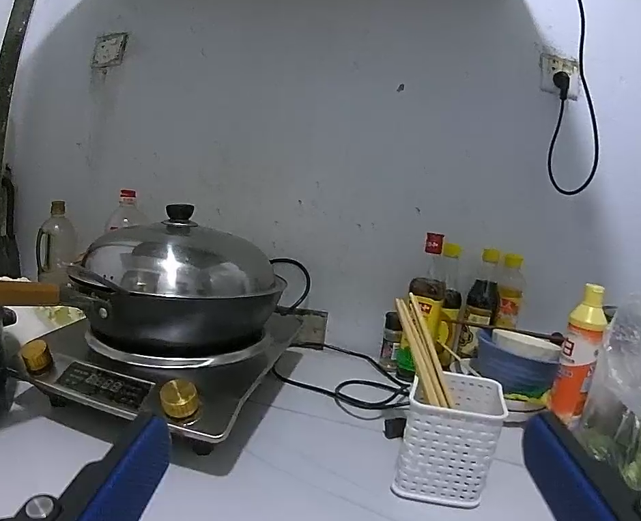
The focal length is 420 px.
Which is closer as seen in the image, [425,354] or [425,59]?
[425,354]

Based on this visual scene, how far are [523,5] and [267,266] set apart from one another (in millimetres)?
767

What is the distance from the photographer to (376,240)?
0.808m

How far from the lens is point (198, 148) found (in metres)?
0.834

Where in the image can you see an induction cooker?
(186, 374)

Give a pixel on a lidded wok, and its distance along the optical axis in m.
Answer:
(175, 285), 0.473 m

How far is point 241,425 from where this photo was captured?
51.0 centimetres

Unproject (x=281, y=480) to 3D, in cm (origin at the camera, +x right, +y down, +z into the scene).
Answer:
(-4.4, 23.3, 40.1)

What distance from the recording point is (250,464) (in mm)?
424

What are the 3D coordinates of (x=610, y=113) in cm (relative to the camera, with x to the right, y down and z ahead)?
(61.6, -33.5, 70.5)

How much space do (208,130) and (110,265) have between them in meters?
0.455

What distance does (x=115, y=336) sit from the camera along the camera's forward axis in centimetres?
46.7

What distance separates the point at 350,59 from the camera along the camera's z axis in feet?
2.537

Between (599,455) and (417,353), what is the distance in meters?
0.289

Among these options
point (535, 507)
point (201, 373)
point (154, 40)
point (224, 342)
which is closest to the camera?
point (535, 507)

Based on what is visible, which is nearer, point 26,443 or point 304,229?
point 26,443

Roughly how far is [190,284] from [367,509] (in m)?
0.321

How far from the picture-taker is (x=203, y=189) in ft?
2.761

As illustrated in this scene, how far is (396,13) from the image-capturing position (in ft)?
2.454
